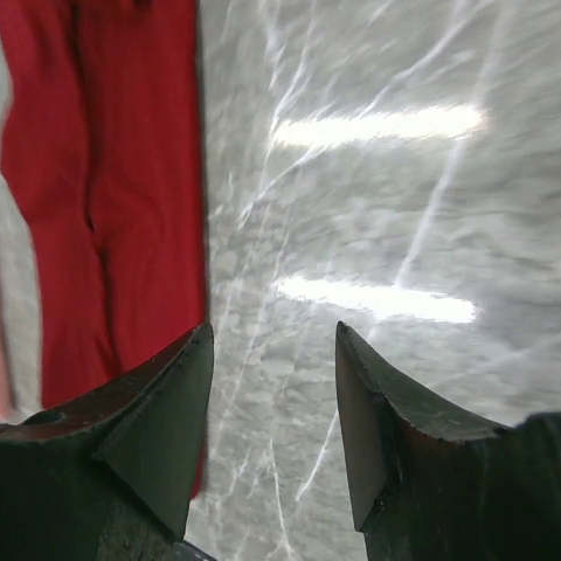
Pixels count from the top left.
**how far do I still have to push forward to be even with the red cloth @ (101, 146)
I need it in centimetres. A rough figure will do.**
22 centimetres

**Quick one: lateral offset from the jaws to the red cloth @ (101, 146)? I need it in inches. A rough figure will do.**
left 6 inches

